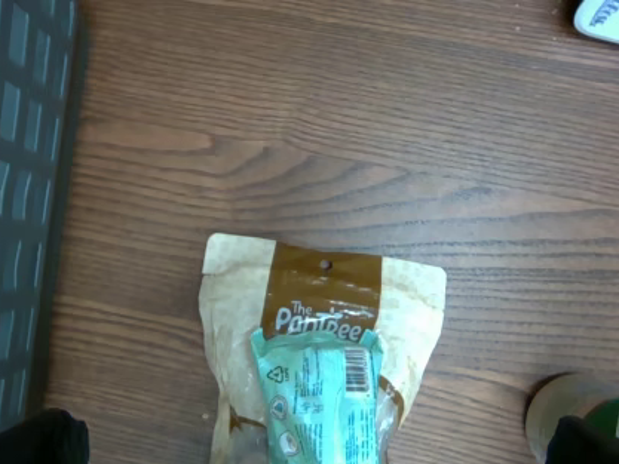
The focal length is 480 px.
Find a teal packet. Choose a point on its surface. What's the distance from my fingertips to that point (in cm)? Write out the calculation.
Where the fingertips would meet: pixel (307, 438), depth ≈ 9.5 cm
Teal packet: pixel (318, 369), depth ≈ 26.5 cm
Forward = object depth - fingertip depth = 26.5 - 9.5 = 17.0 cm
Right of the fingertips ≈ 0.4 cm
Down from the fingertips ≈ 2.2 cm
Distance = √(forward² + right² + down²) = √(17.0² + 0.4² + 2.2²) = 17.1 cm
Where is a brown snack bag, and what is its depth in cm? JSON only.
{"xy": [282, 288], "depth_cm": 29.2}
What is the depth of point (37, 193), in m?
0.26
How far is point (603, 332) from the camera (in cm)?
31.1
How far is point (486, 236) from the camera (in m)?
0.31
